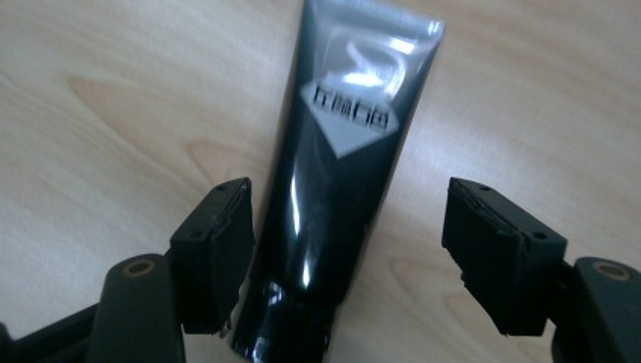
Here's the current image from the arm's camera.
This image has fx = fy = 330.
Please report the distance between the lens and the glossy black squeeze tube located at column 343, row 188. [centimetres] 11.6 centimetres.
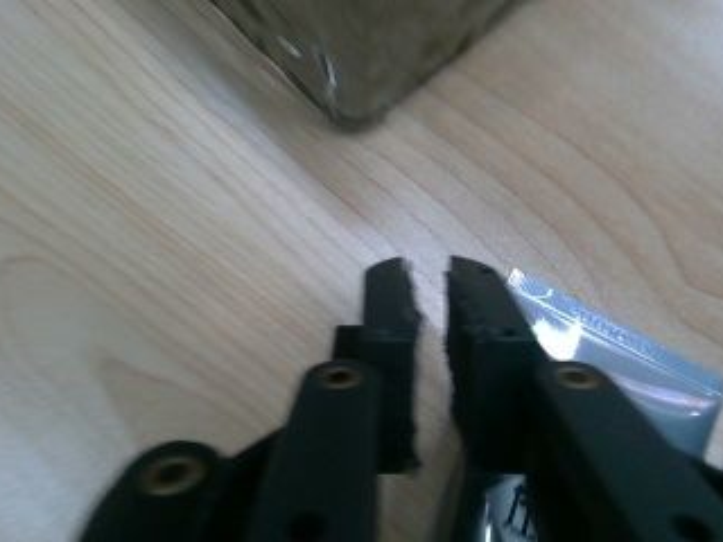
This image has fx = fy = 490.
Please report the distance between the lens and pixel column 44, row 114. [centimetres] 15.4 centimetres.
